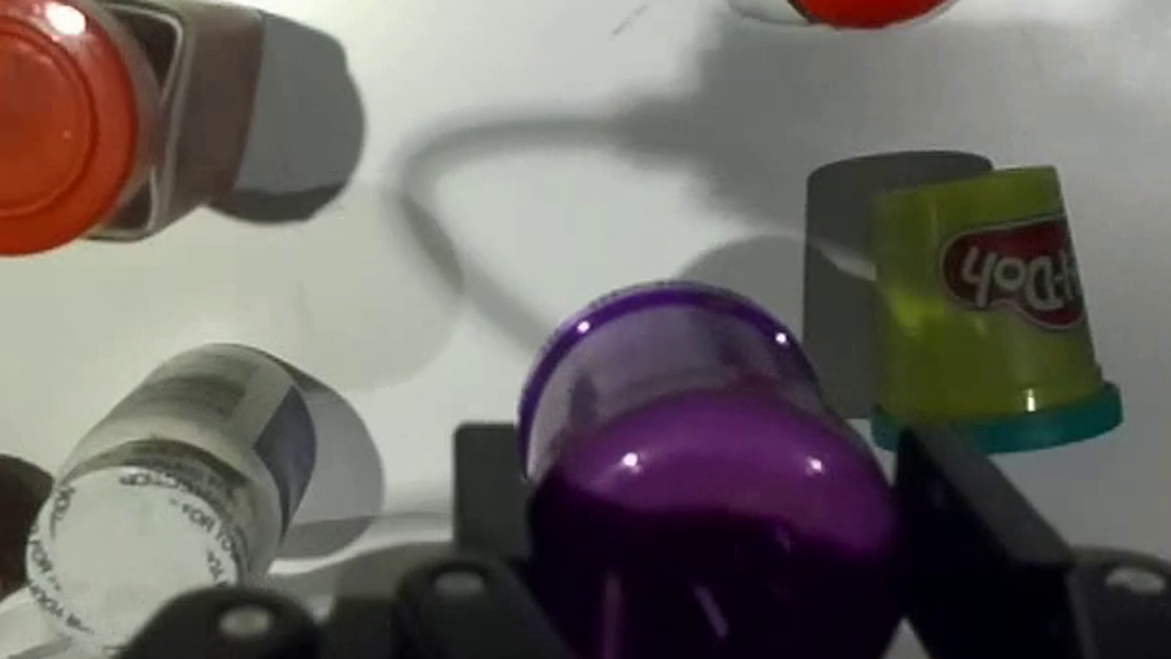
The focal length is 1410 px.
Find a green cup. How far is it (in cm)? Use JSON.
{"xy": [985, 333], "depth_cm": 28.2}
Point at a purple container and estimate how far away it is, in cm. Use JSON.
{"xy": [712, 500], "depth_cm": 15.5}
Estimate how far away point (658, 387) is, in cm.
16.5
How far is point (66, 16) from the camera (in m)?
0.22
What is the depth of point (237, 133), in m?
0.30
